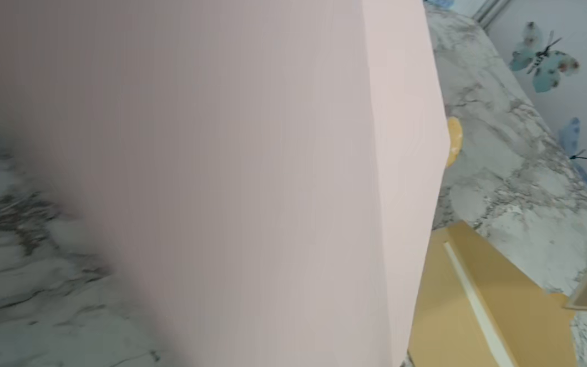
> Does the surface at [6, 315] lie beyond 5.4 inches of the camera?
Yes
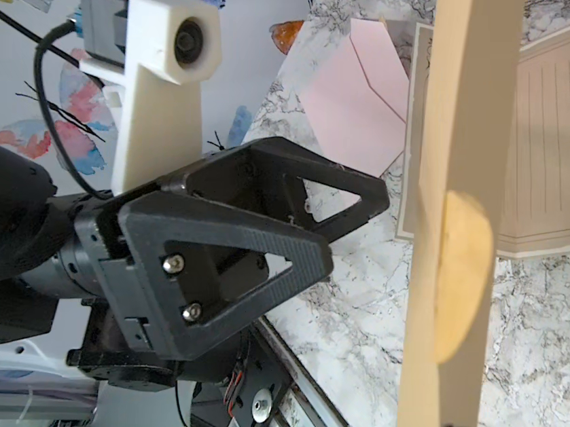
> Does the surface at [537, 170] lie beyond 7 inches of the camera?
Yes
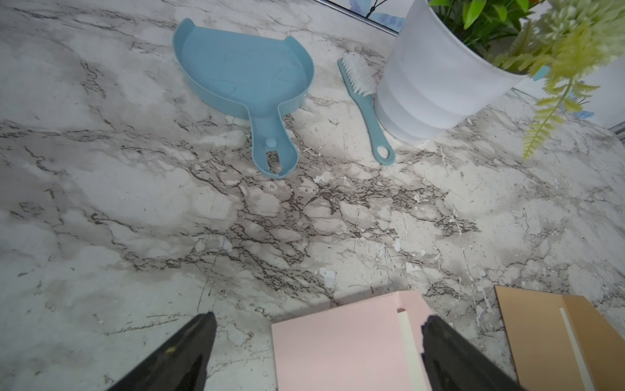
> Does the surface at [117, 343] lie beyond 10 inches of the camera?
No
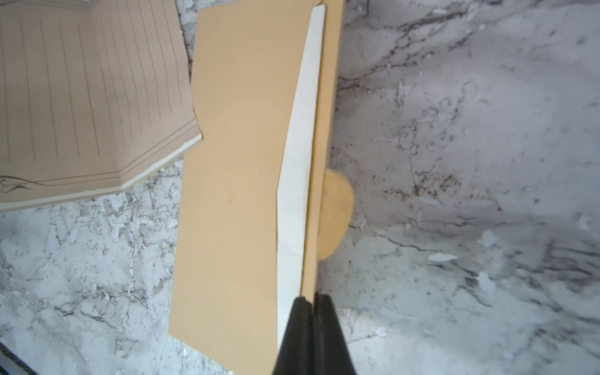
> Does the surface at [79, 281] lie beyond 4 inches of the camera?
Yes
